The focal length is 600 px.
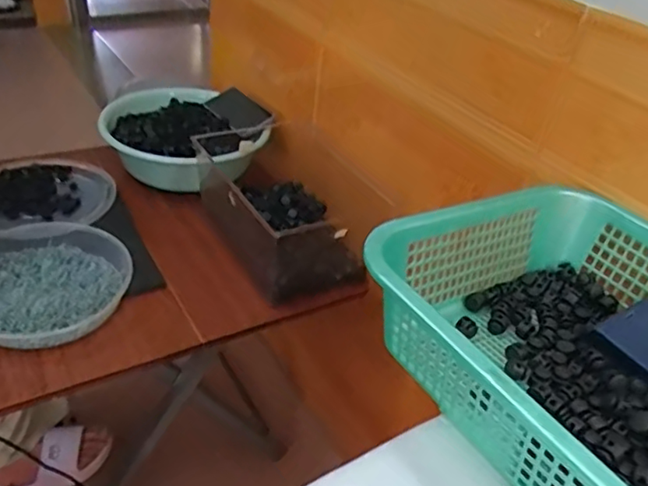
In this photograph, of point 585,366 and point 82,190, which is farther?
point 82,190

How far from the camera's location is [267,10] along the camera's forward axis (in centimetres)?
111.7

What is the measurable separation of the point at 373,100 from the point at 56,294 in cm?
58.1

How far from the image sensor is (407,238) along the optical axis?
510 millimetres

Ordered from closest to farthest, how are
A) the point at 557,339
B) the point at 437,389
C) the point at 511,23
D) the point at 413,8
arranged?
the point at 437,389, the point at 557,339, the point at 511,23, the point at 413,8

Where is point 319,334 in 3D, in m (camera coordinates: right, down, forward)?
(-0.008, 0.178, 1.166)

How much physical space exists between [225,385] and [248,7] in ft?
2.330

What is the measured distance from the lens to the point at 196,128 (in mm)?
1092

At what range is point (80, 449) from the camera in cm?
108.2

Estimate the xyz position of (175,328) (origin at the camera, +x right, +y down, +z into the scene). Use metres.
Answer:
(-0.199, 0.114, 0.804)

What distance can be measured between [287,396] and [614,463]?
2.823ft

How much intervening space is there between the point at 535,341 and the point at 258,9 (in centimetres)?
85.1

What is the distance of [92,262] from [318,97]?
0.462 m

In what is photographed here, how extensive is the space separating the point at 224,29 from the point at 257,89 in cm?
13.2

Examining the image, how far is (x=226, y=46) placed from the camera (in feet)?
3.938

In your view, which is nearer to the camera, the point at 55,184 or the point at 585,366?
the point at 585,366

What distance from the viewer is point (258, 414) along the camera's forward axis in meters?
1.201

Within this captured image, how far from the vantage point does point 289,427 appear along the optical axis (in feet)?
4.066

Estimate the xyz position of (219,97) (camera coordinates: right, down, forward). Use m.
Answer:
(-0.209, -0.290, 1.197)

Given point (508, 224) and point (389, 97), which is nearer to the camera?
point (508, 224)

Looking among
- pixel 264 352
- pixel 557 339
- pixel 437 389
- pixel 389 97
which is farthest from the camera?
pixel 264 352

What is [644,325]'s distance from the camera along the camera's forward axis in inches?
20.12

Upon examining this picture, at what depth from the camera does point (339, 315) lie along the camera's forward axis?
3.791 ft
